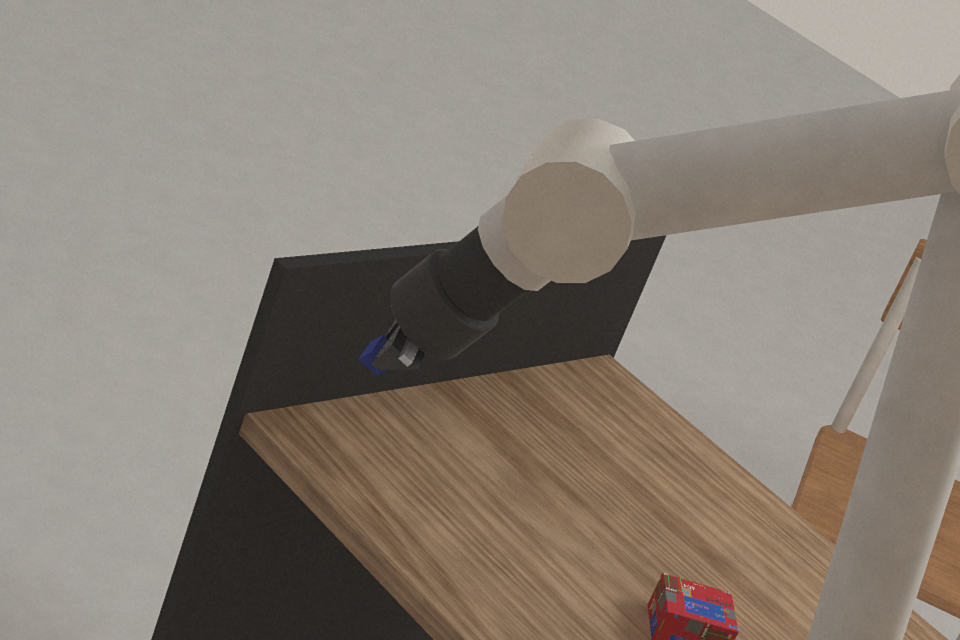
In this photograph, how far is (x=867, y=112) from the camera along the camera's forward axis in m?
1.302

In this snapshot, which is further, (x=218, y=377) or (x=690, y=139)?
(x=218, y=377)

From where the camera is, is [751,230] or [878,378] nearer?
[878,378]

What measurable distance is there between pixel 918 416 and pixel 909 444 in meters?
0.024

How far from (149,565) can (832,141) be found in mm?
2077

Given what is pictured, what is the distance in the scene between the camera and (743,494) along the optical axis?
215.5 centimetres

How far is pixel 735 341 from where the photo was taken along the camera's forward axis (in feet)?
15.312

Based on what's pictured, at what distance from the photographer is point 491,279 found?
4.549 ft

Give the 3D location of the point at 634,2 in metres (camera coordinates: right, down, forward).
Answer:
(0.572, -1.175, 6.903)

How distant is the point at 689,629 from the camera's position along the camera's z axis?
1829 millimetres

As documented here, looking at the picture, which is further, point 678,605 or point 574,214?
point 678,605

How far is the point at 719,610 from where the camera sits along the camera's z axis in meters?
1.850

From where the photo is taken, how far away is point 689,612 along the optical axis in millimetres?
1830

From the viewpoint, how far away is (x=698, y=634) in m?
1.832

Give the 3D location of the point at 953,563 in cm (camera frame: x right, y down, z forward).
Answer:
(78.5, 40.4, 309.5)

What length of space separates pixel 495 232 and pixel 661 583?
61.8cm

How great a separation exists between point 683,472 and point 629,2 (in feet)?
16.168
